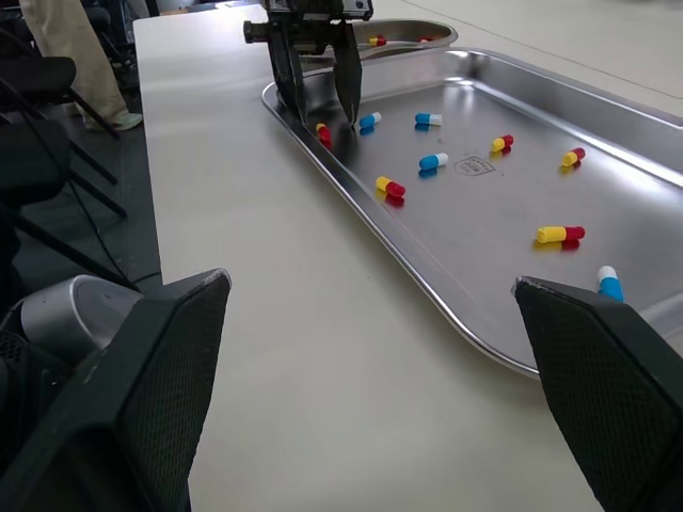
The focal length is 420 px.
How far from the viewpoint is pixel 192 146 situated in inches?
12.21

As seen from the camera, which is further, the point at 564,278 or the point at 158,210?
the point at 158,210

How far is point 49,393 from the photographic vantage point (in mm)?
260

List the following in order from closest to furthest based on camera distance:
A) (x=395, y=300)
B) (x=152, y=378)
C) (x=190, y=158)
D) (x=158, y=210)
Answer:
(x=152, y=378) → (x=395, y=300) → (x=158, y=210) → (x=190, y=158)

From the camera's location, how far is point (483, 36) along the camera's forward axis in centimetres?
48.5

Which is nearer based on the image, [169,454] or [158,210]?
[169,454]

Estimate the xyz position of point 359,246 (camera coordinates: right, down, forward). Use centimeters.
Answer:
(0.8, -0.6, 21.1)

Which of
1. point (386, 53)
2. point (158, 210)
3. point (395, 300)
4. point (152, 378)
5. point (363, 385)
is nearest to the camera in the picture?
point (152, 378)

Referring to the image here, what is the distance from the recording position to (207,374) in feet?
0.276

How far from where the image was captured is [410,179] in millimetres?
254

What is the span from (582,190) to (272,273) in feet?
0.593

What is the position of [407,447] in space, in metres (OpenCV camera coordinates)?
(0.021, 0.061, 0.134)

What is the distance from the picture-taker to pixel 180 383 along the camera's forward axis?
7.0 cm

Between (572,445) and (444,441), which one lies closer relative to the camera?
(572,445)

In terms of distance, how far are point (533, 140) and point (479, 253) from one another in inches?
5.23

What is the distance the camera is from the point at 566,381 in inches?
3.17

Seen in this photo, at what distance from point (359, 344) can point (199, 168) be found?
0.612ft

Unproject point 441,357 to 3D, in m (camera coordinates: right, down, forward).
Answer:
(0.037, 0.038, 0.158)

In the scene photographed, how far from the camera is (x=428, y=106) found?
0.337 metres

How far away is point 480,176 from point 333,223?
0.098 meters

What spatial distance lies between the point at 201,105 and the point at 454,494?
36.2cm

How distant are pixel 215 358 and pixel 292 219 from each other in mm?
149

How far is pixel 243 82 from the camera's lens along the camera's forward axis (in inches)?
16.01
